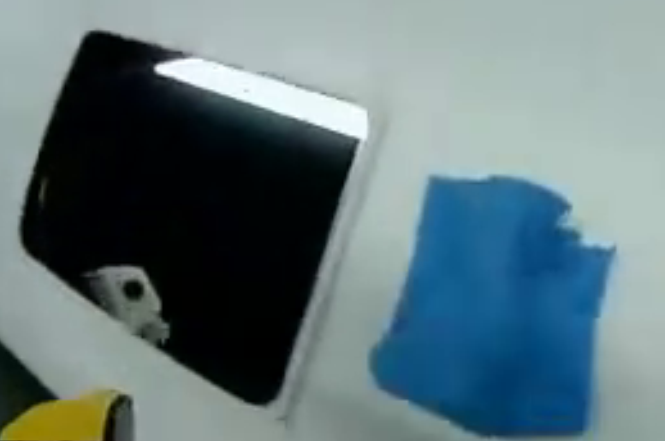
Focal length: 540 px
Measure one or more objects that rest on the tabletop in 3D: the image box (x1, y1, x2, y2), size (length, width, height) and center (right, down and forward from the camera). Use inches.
blue cloth: [372, 177, 614, 436]; [4.0, 3.6, 1.0]; [2.7, 1.5, 8.3] in

